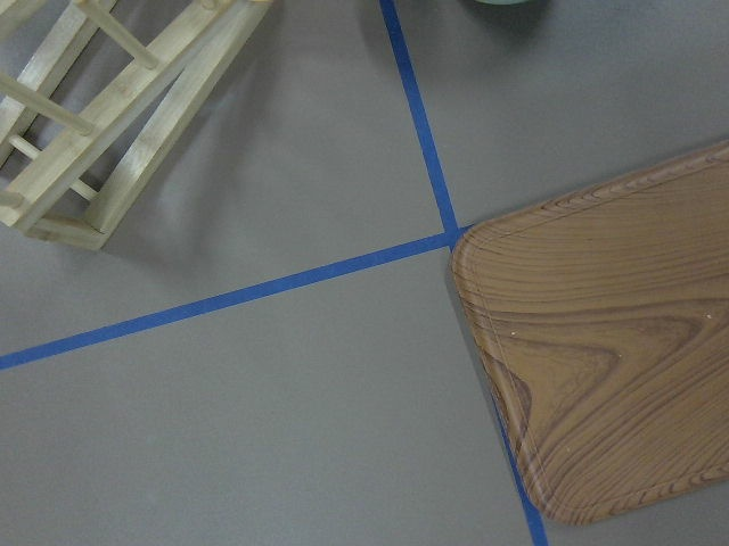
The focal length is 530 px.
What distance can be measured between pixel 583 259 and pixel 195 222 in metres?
0.275

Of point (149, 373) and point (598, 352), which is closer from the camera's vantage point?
point (598, 352)

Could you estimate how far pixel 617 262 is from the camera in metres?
0.357

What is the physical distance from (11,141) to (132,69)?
13.7 centimetres

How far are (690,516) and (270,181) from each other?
14.69 inches

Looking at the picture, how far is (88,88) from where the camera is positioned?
0.399 metres

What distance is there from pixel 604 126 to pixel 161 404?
373 millimetres

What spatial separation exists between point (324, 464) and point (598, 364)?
20.1 centimetres

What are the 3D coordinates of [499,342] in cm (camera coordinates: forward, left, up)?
(36.0, -9.1, -4.5)

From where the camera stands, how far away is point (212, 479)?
1.250ft

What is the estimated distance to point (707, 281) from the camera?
0.353 m

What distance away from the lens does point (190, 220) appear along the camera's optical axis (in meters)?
0.388

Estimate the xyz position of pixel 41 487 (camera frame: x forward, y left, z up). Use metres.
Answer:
(0.389, 0.238, -0.156)

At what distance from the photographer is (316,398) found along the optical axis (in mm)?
379

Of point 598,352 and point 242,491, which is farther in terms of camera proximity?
point 242,491

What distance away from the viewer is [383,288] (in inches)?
14.92

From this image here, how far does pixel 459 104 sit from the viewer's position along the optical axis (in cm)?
37.9

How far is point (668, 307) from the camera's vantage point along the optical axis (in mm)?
354

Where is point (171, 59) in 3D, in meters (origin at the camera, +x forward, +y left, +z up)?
(0.325, 0.119, 0.133)

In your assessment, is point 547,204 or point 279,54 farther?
point 279,54

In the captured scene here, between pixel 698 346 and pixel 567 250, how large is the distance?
106mm
